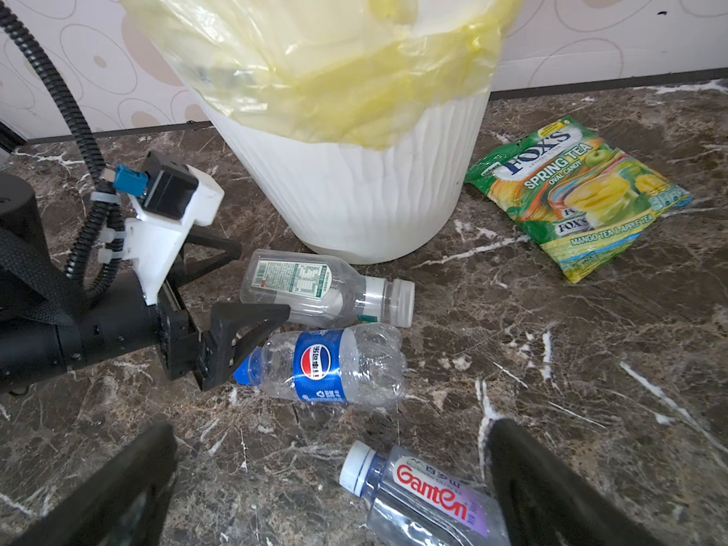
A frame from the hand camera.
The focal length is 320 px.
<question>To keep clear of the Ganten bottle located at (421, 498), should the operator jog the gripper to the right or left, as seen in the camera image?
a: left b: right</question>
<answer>a: left</answer>
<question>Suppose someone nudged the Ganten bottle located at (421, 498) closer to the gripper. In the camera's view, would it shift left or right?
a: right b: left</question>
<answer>b: left</answer>
